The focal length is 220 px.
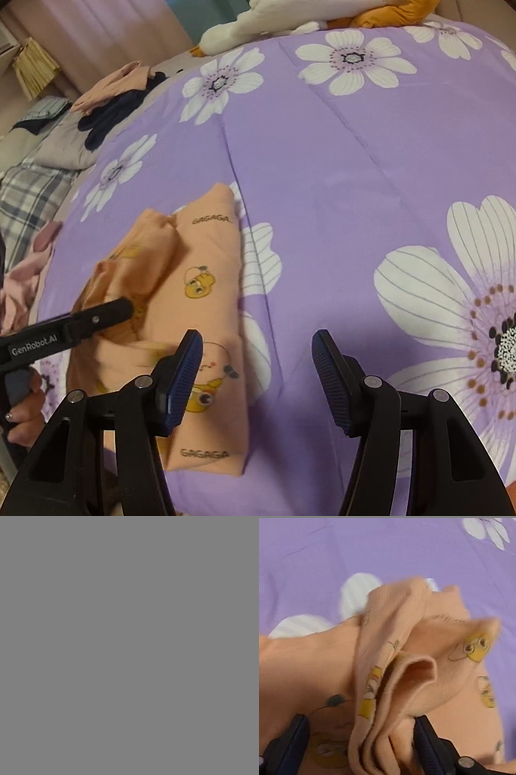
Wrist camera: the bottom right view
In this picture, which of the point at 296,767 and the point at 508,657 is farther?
the point at 508,657

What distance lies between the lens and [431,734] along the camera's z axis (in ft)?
0.30

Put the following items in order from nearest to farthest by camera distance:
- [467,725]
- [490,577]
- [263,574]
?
[467,725]
[263,574]
[490,577]

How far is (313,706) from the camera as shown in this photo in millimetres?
113

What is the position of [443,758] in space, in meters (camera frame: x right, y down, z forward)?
(0.023, 0.044, 0.077)

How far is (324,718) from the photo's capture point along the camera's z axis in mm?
111

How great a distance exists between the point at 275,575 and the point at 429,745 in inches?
7.20

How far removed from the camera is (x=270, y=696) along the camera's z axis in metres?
0.11

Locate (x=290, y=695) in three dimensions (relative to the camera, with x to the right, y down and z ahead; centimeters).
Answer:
(-5.5, 2.7, 11.3)

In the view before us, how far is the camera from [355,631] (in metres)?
0.15

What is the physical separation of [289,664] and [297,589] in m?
0.08

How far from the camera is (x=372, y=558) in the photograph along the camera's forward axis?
226 mm

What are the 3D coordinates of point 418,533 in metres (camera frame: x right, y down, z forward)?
(0.048, -0.165, 0.286)

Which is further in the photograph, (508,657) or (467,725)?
(508,657)

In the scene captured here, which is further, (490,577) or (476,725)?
(490,577)

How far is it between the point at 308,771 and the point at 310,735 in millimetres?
20

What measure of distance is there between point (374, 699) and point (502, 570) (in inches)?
15.00

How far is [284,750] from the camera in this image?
0.243 ft

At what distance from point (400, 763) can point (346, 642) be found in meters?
0.08

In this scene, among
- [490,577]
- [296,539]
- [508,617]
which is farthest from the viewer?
[490,577]

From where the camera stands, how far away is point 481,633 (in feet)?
0.38

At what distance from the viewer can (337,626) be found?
0.15 metres

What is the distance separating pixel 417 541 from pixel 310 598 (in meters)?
0.18
